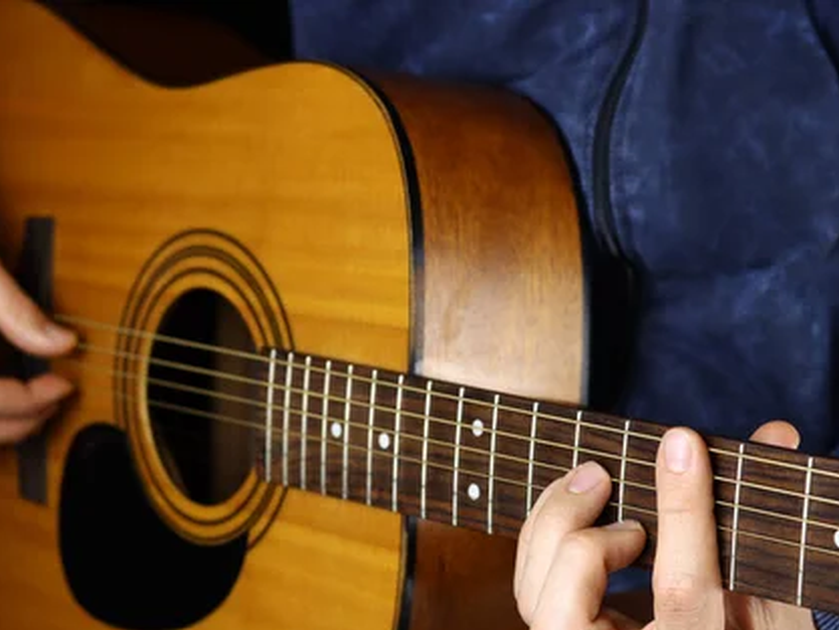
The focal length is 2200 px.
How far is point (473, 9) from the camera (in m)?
1.047
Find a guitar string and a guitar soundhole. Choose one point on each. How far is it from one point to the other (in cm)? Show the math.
Guitar string: at (594, 427), depth ~ 83.6 cm
Guitar soundhole: at (206, 397), depth ~ 110.5 cm
Gap across the image ~ 18.1 cm
Depth gap = 110.5 - 83.6 = 26.9 cm
Straight-line distance = sqrt(gap across the image**2 + depth gap**2) = sqrt(18.1**2 + 26.9**2) = 32.4 cm
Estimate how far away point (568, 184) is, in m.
0.994
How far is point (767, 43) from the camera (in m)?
0.972
